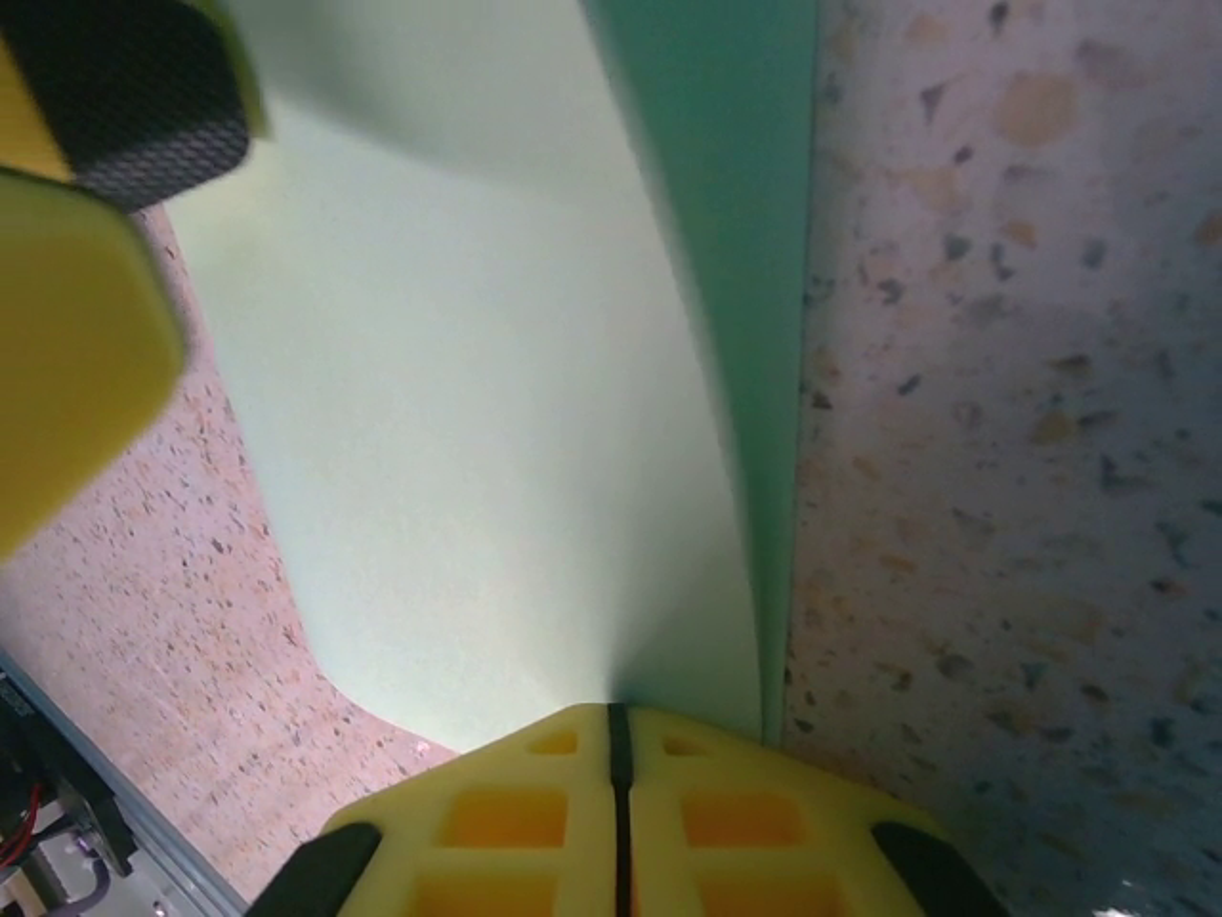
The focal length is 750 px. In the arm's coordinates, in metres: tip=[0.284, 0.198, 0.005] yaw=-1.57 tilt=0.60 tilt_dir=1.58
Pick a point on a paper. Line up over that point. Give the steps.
Paper: pixel (478, 383)
Where the gripper would land: (630, 737)
Error right in the image ≈ -0.019 m
Error up in the image ≈ 0.044 m
Image right, in the arm's axes = (cos(yaw), sin(yaw)) = (cos(-1.57), sin(-1.57)) = (0.001, -1.000)
Image up, in the arm's axes = (-sin(yaw), cos(yaw)) = (1.000, 0.001)
Move = error right * image right + error up * image up = -0.019 * (0.001, -1.000) + 0.044 * (1.000, 0.001) = (0.044, 0.019) m
Goal = tip + move = (0.284, 0.198) + (0.044, 0.019) = (0.328, 0.217) m
Distance to move = sqrt(0.044^2 + 0.019^2) = 0.048 m
Lined up to begin with (within 0.02 m)? 0.048 >= 0.02, so no
